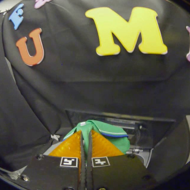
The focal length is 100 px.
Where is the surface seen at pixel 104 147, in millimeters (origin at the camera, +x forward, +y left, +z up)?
(86, -11, -64)

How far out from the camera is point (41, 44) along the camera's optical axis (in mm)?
442

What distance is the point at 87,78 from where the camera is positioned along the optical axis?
0.562 meters

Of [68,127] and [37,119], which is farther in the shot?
[68,127]

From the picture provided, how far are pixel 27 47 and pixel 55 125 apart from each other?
0.933 meters

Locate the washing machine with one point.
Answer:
(147, 127)

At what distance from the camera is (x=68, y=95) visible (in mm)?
692

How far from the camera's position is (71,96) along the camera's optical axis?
2.263 feet

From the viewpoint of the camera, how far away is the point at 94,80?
0.564m

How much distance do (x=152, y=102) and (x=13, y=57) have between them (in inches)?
44.52

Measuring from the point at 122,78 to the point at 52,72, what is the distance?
1.454ft

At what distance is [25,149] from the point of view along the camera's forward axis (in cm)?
85.9

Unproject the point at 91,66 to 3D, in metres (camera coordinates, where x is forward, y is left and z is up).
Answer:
(0.506, 0.017, 0.177)

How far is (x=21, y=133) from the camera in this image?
782 millimetres

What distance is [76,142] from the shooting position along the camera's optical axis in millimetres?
99

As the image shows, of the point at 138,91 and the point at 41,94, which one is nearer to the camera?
the point at 138,91

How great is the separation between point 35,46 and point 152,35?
0.686 meters

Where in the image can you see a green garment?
[112,133]

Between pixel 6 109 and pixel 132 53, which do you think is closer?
pixel 132 53
